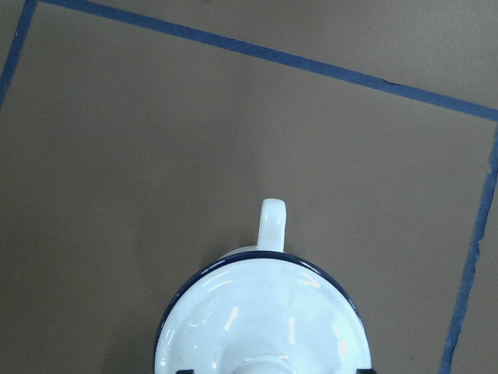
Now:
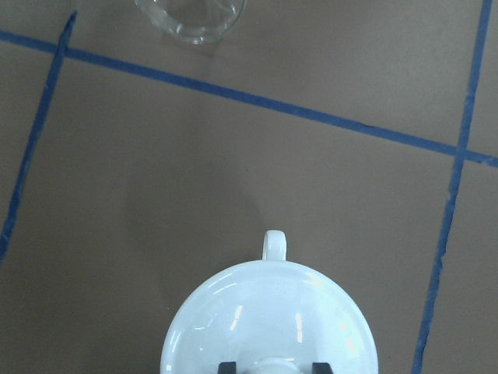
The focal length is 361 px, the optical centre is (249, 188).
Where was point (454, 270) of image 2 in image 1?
[493, 258]
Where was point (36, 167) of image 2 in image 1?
[4, 126]
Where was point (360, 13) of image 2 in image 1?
out of view
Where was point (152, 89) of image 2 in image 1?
[138, 37]
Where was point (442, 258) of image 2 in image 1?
[479, 242]
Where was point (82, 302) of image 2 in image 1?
[53, 283]
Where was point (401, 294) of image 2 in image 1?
[428, 284]
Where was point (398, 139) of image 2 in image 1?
[428, 100]
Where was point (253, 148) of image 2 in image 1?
[255, 108]
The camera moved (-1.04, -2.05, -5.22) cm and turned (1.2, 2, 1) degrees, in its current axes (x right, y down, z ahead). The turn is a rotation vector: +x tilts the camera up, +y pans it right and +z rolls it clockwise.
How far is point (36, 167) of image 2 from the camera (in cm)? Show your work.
Same point in image 1: (4, 126)
Lens distortion: small
With the camera's turn undone = (4, 126) rotated by (-1.2, -2, -1) degrees = (-15, 137)
Disparity in x = -15 - 36 = -51 px
Pixels from centre = -15 - 249 = -264 px
Depth = (focal length · move right - pixels from centre · move ahead) / disparity = (361 · (-1.04) - (-264) · (-5.22)) / (-51) = (-375.44 - 1378.08) / (-51) = -1753.52 / (-51) = 34.4 cm
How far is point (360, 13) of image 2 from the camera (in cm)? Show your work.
Same point in image 1: out of view, so can't triangulate
Depth by eye ≈ 36.1 cm
